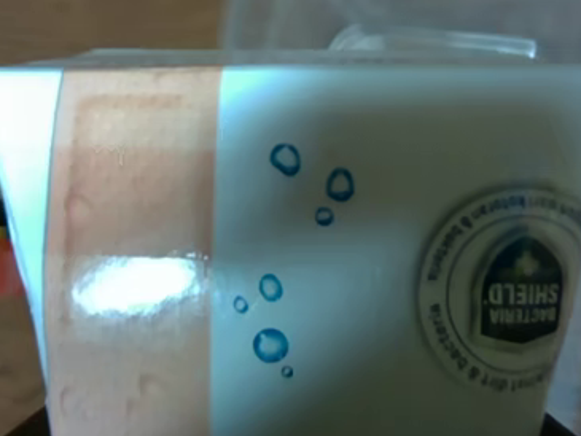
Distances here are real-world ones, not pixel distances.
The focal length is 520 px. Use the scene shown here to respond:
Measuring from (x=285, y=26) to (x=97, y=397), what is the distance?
0.266 meters

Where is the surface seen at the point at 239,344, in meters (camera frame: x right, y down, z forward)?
(-0.006, 0.014, 0.058)

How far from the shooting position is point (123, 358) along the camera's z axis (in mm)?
60

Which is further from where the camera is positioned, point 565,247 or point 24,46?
point 24,46

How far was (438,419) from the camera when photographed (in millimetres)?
59

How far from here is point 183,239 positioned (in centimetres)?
5.8

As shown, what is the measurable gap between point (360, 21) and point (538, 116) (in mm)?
242

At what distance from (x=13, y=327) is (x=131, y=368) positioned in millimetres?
359

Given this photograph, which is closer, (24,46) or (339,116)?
(339,116)

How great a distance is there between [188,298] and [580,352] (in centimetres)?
24.5

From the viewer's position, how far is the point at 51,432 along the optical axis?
0.064 metres

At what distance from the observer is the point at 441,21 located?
26.2 centimetres

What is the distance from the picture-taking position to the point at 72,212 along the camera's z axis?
0.195 feet

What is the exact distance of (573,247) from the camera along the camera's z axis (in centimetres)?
5.7

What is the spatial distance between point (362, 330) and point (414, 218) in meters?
0.014

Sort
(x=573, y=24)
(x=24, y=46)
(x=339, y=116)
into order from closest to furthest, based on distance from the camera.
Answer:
1. (x=339, y=116)
2. (x=573, y=24)
3. (x=24, y=46)

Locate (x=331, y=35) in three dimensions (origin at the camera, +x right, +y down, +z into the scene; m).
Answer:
(0.023, -0.101, 0.283)

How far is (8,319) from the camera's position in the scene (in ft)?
1.206

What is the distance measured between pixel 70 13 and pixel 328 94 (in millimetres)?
350

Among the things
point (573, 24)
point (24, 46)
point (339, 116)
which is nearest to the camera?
point (339, 116)

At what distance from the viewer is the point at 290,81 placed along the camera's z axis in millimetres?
56

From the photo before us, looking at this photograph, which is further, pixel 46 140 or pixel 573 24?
pixel 573 24

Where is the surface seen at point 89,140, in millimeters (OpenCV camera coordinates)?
(-23, -9, 58)
